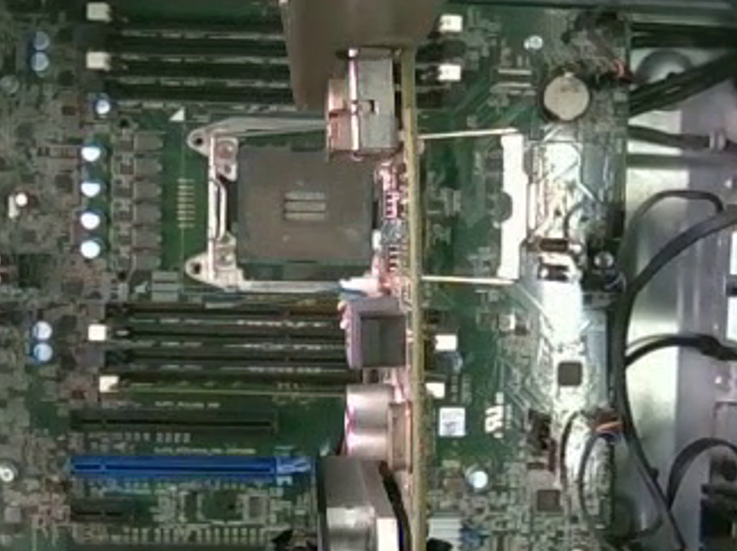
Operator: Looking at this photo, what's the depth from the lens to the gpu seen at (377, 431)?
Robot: 149 mm.
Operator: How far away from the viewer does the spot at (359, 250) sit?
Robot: 392 mm.
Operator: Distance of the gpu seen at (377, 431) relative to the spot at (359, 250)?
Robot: 246 mm.
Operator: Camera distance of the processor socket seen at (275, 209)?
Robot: 388 mm.
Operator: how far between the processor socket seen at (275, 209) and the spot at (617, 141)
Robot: 154 mm.
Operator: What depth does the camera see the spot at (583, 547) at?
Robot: 407 mm.
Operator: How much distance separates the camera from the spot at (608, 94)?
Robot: 401 mm.
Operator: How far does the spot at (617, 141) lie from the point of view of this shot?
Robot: 402 mm.
